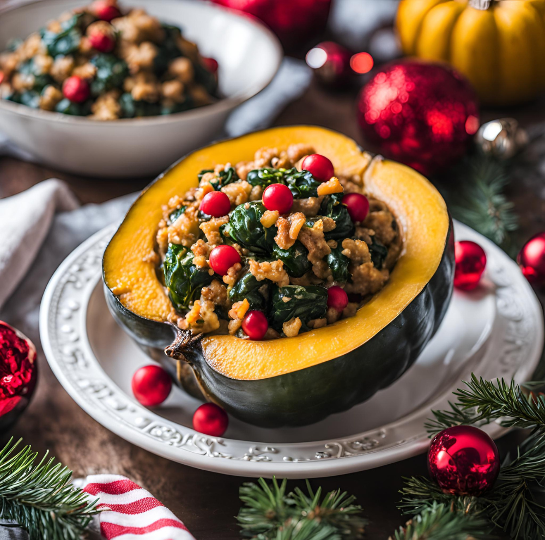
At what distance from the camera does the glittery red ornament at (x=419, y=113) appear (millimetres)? ~514 mm
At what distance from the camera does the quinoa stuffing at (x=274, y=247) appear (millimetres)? ~358 mm
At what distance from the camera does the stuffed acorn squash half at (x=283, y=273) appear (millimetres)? ~352 mm
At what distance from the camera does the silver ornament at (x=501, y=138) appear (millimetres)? ~527 mm
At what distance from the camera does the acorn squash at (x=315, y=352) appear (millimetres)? ~342 mm
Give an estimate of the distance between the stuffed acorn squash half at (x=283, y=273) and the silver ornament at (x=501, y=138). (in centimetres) ~22.8 cm
